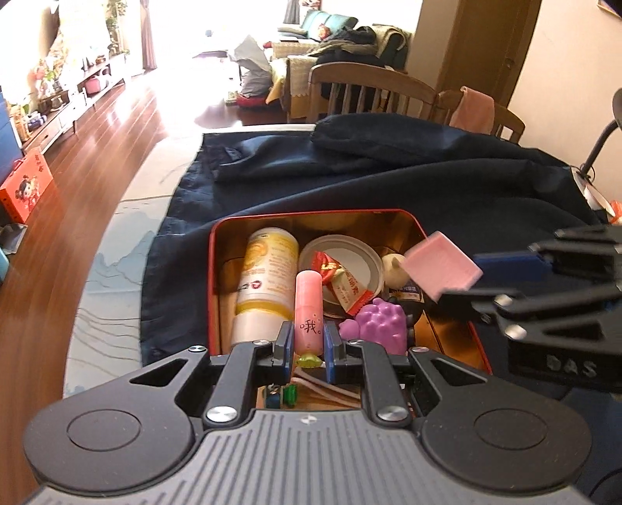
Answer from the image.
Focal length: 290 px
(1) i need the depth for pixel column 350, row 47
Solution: The depth of pixel column 350, row 47 is 144.1 centimetres.
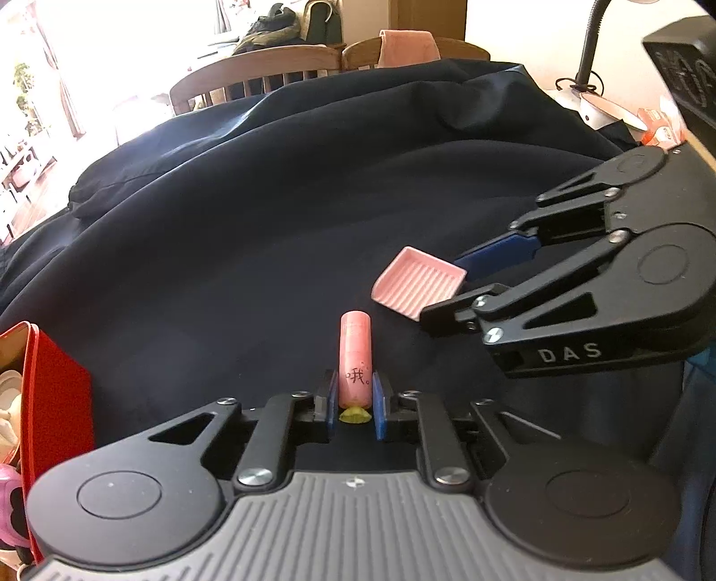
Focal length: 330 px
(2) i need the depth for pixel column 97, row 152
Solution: The depth of pixel column 97, row 152 is 240.5 centimetres.
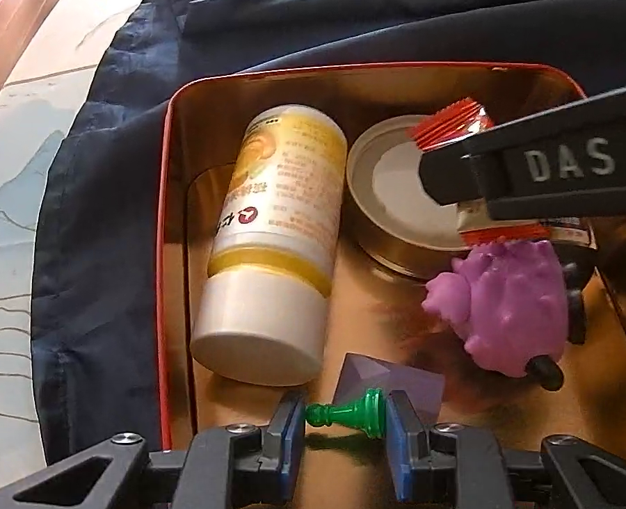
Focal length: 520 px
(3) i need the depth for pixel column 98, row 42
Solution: The depth of pixel column 98, row 42 is 33.1 centimetres.
